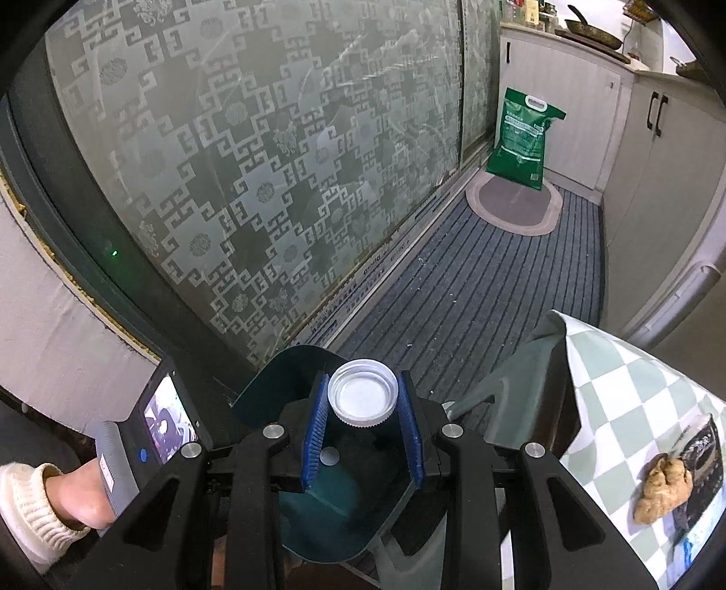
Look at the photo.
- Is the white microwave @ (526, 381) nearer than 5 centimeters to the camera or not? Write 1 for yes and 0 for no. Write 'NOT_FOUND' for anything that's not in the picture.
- NOT_FOUND
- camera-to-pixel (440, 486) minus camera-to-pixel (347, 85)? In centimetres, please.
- Roughly -26.4 centimeters.
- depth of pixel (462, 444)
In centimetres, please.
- Roughly 6.9 centimeters.
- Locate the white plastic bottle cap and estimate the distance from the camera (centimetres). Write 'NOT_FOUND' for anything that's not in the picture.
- (363, 397), 12.2 centimeters
